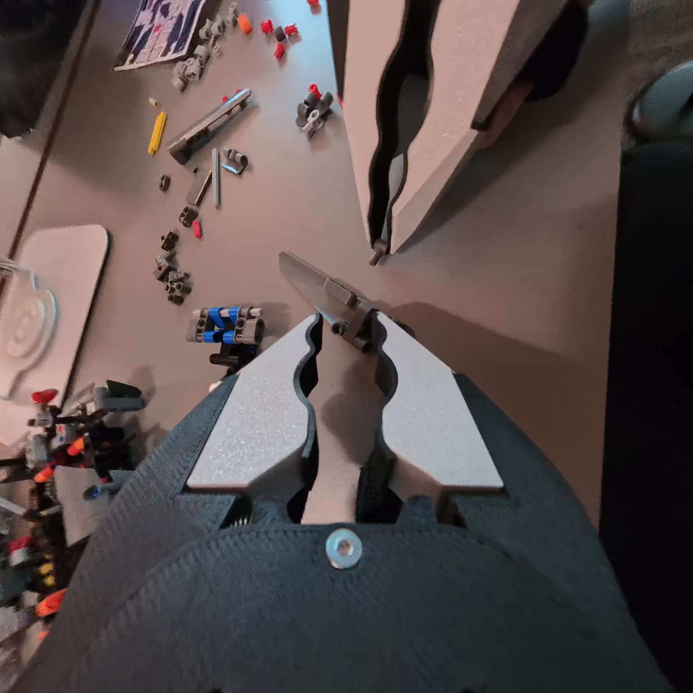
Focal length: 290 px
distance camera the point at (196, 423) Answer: ~7.7 centimeters
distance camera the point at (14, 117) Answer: ~39.3 centimeters
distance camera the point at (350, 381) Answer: ~16.4 centimeters
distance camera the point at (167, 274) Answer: ~23.6 centimeters
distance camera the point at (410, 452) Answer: ~6.9 centimeters
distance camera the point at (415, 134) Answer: ~15.1 centimeters
